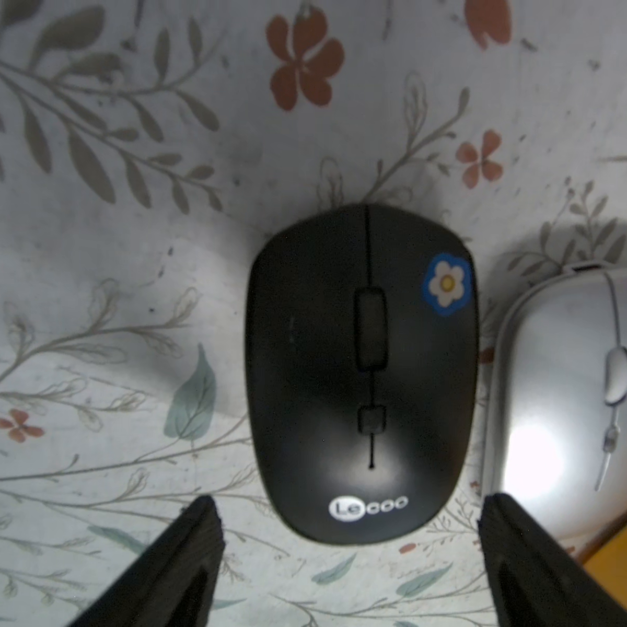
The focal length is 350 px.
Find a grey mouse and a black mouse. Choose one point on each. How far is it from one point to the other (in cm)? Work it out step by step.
Grey mouse: at (594, 347), depth ≈ 9.0 cm
Black mouse: at (360, 325), depth ≈ 7.6 cm
Offset across the image ≈ 6.1 cm
Depth offset = 9.0 - 7.6 = 1.4 cm
Distance = √(offset across the image² + depth offset²) = √(6.1² + 1.4²) = 6.3 cm
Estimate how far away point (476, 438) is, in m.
0.128
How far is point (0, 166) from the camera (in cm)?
7.4
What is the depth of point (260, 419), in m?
0.083
